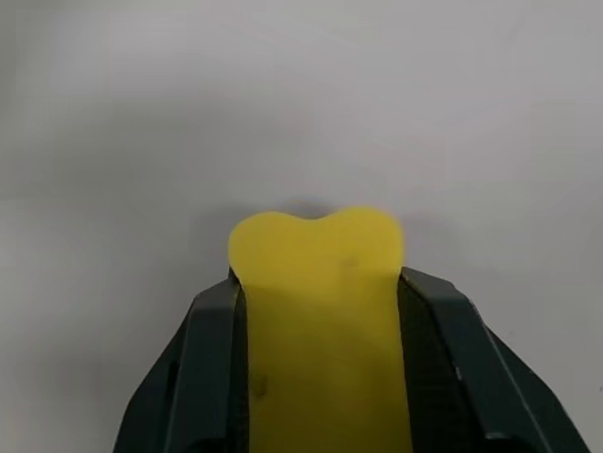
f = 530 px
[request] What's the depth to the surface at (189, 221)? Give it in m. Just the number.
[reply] 0.121
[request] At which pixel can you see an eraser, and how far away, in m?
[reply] (319, 365), 0.088 metres
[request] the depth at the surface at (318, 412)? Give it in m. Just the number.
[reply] 0.085
